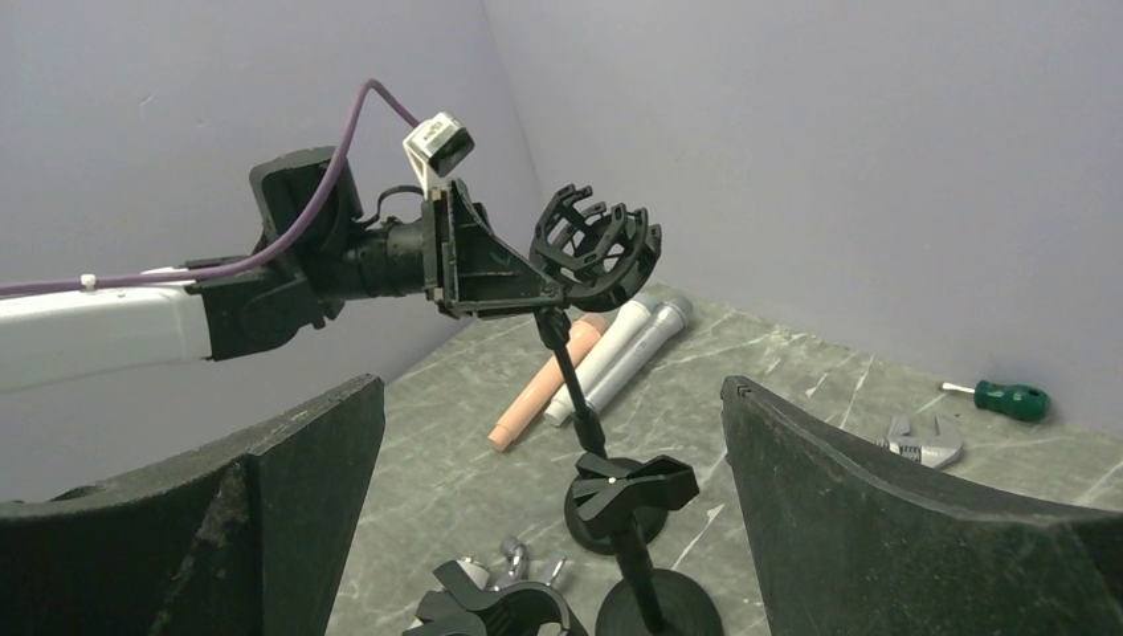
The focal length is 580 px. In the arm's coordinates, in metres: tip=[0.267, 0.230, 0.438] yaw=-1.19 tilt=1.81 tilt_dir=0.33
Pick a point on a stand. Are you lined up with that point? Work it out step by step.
Stand: at (551, 318)
Where the gripper would land if lowered vertically: below the image
Error right in the image ≈ -0.048 m
Error up in the image ≈ 0.254 m
Image right, in the arm's axes = (cos(yaw), sin(yaw)) = (cos(-1.19), sin(-1.19)) = (0.372, -0.928)
Image up, in the arm's axes = (-sin(yaw), cos(yaw)) = (0.928, 0.372)
Move = error right × image right + error up × image up = -0.048 × (0.372, -0.928) + 0.254 × (0.928, 0.372) = (0.218, 0.139) m
Goal = tip + move = (0.267, 0.230) + (0.218, 0.139) = (0.485, 0.369) m
Distance to move = √(0.218² + 0.139²) = 0.259 m
Lined up (within 0.02 m)? 0.259 ≥ 0.02, so no
